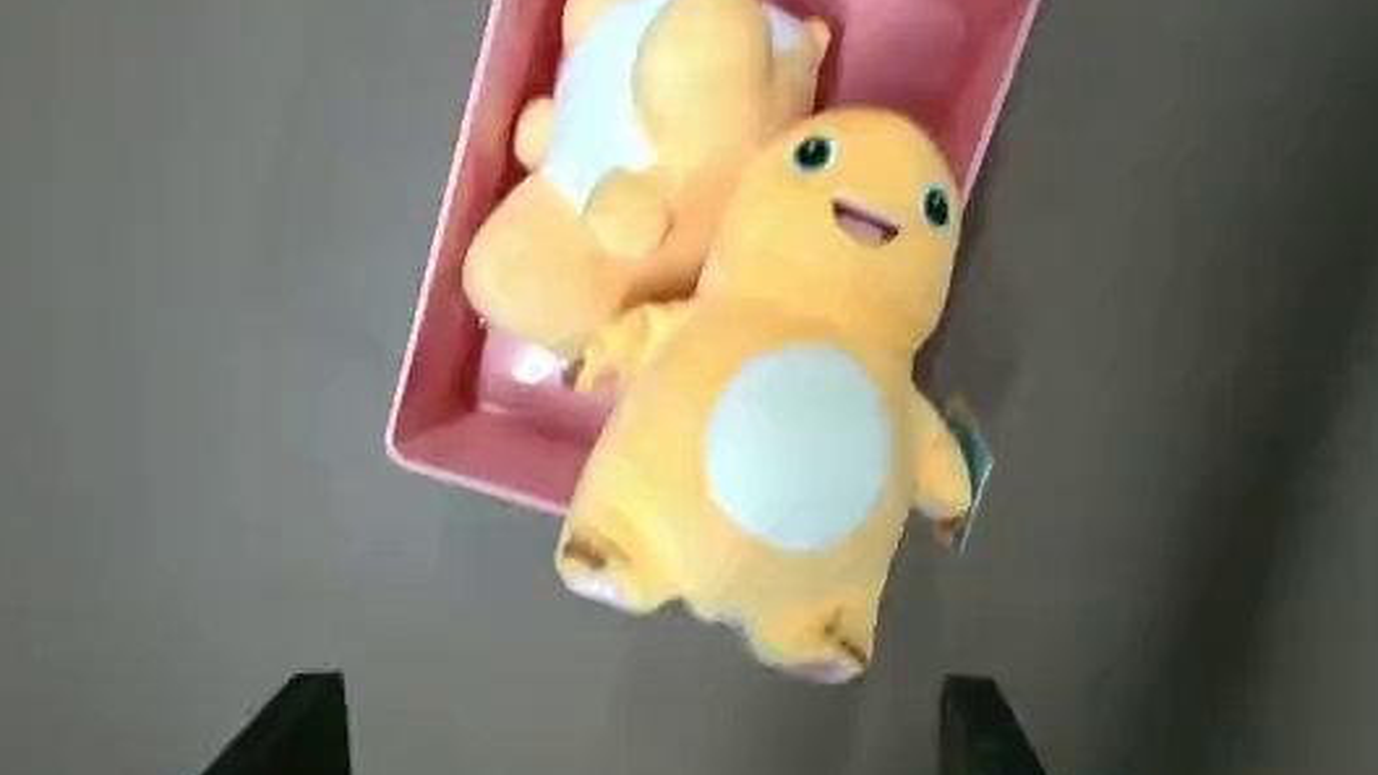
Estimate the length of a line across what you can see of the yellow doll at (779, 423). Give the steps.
Physical size ≈ 23.2 cm
Edges: (707, 618), (893, 116)
Apparent size = sqrt((893 - 707)^2 + (618 - 116)^2) = 535 px
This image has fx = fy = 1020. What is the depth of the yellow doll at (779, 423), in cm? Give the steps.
Distance from the camera = focal length * physical size / apparent size = 1020 * 23.2 / 535 = 44.2 cm
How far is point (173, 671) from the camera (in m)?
0.658
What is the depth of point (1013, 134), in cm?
57.1
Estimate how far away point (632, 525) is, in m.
0.418
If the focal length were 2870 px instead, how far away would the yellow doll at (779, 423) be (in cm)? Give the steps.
Distance from the camera = focal length * physical size / apparent size = 2870 * 23.2 / 535 = 124.5 cm
